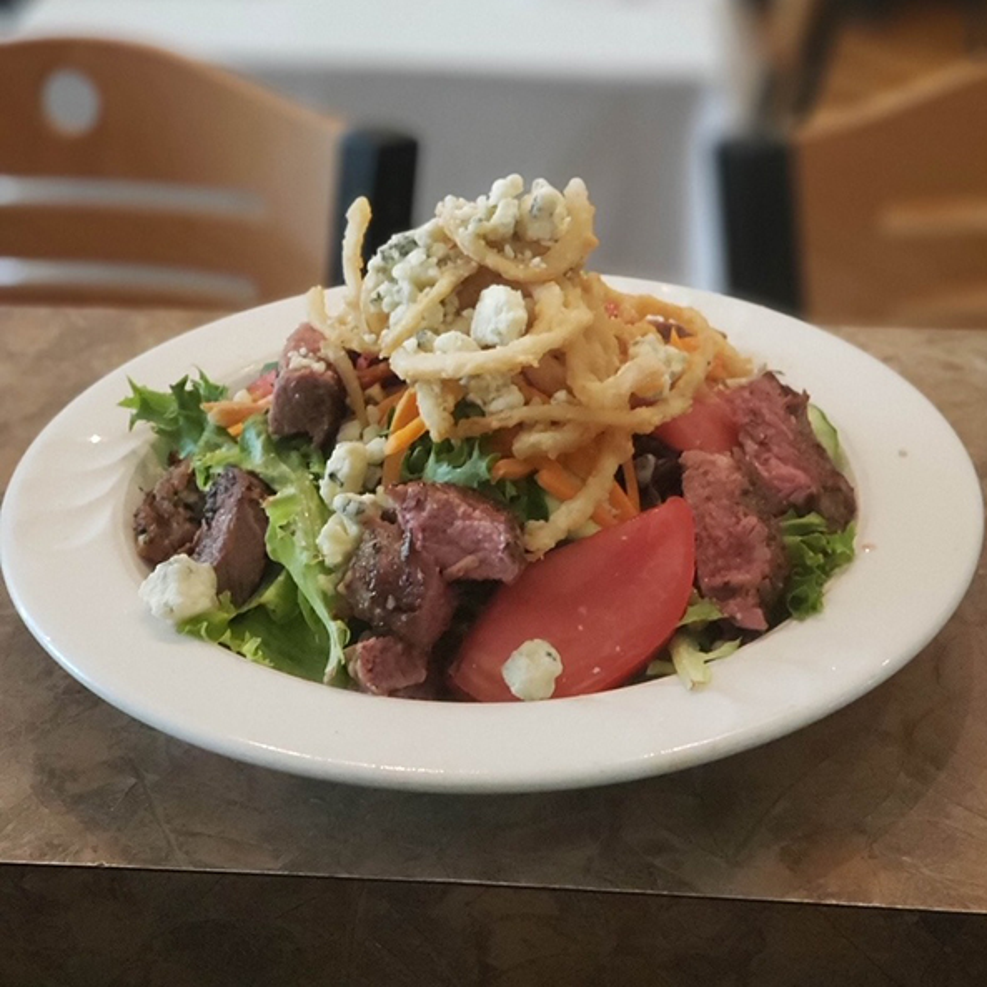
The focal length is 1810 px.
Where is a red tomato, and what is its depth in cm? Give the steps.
Position in the image: (590, 606)
Edges: (455, 688), (694, 543)
Apparent size = √((694 - 455)² + (688 - 543)²) = 280 px
Physical size ≈ 7.7 cm
Depth = focal length · physical size / apparent size = 1810 · 7.7 / 280 = 49.8 cm
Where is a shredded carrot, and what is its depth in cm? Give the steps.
Position in the image: (570, 490)
Edges: (540, 468), (615, 523)
Apparent size = √((615 - 540)² + (523 - 468)²) = 93 px
Physical size ≈ 2.6 cm
Depth = focal length · physical size / apparent size = 1810 · 2.6 / 93 = 50.6 cm
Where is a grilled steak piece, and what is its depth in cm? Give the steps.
Position in the image: (734, 540)
Edges: (706, 453), (761, 629)
Apparent size = √((761 - 706)² + (629 - 453)²) = 184 px
Physical size ≈ 5.2 cm
Depth = focal length · physical size / apparent size = 1810 · 5.2 / 184 = 51.2 cm
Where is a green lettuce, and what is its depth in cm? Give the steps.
Position in the image: (295, 523)
Edges: (255, 416), (342, 666)
Apparent size = √((342 - 255)² + (666 - 416)²) = 265 px
Physical size ≈ 7.6 cm
Depth = focal length · physical size / apparent size = 1810 · 7.6 / 265 = 51.9 cm
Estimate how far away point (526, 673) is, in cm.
47.8
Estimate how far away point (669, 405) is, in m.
0.52
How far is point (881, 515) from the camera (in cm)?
53.2
